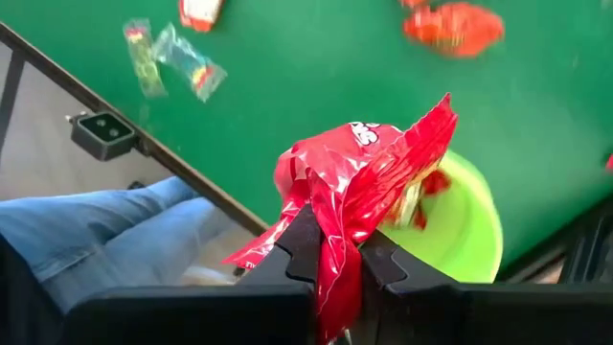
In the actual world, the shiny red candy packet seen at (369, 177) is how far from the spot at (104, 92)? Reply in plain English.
Close to 38 centimetres.
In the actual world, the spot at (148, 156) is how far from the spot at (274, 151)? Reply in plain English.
Close to 16 centimetres.
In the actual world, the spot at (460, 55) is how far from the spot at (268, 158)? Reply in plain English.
Close to 20 centimetres.
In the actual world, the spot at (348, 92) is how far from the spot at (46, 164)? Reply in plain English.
Close to 184 centimetres.
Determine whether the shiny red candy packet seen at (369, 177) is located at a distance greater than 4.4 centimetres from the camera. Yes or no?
Yes
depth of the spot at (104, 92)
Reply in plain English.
36 centimetres from the camera.
